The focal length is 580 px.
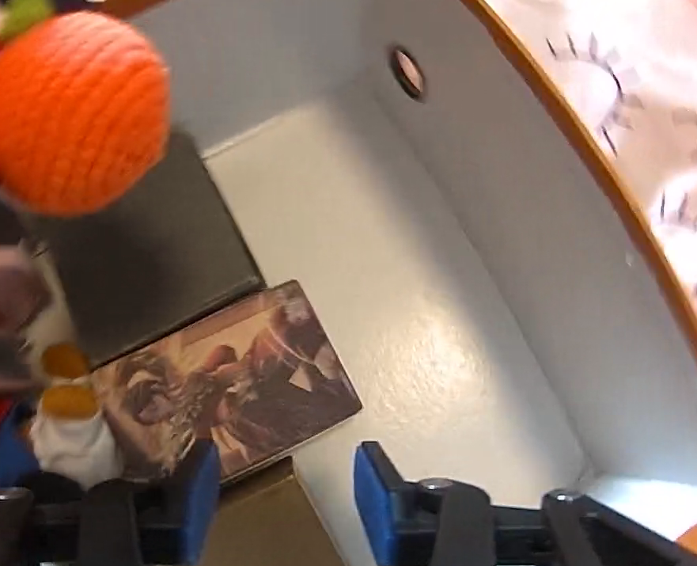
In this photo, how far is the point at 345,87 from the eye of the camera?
26.7 cm

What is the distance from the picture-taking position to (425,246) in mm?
252

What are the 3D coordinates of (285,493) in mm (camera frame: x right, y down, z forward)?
(-20, 69, 186)

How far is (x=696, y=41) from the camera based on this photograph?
9.84 inches

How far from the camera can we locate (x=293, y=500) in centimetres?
18.6

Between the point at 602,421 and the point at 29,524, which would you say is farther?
the point at 602,421

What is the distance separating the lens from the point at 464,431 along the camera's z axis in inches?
9.21

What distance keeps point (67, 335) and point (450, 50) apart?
0.622ft

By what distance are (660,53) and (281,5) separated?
18.8 cm

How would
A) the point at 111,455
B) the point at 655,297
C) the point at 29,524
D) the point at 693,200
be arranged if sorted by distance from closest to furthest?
the point at 29,524 → the point at 655,297 → the point at 111,455 → the point at 693,200

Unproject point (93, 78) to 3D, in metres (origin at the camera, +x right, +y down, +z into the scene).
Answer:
(-0.045, -0.038, 0.096)

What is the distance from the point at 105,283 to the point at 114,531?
0.521ft

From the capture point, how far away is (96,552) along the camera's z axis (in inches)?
2.61

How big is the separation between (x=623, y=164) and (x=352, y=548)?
210 millimetres

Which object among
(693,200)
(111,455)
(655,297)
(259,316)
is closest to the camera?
(655,297)

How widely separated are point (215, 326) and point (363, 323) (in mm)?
61

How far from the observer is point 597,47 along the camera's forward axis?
256 millimetres

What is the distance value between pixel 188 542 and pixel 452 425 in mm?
167

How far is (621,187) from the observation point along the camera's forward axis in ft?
0.456

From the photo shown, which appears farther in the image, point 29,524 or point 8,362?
point 8,362

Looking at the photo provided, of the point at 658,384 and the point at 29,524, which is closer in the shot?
the point at 29,524

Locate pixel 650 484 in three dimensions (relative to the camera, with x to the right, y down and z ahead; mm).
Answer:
(108, 68, 181)

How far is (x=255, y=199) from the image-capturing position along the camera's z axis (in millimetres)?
256
